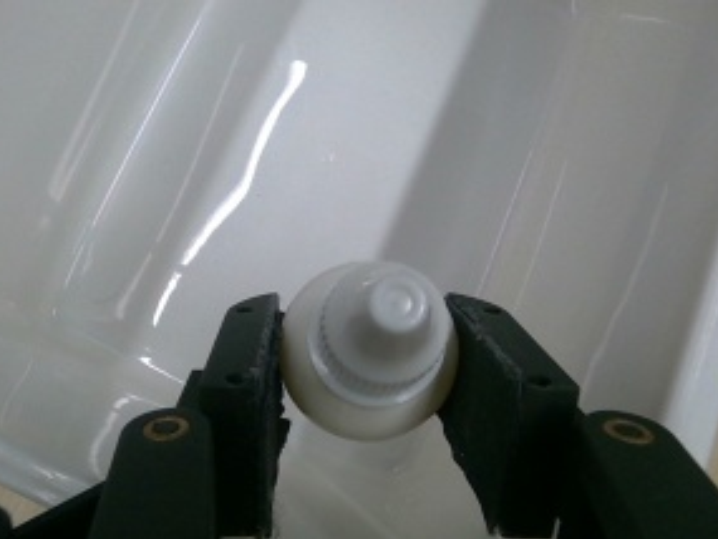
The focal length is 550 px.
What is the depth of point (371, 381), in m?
0.086
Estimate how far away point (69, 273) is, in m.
0.216
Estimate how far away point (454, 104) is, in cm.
22.5
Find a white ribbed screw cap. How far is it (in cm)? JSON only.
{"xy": [369, 366], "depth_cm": 8.4}
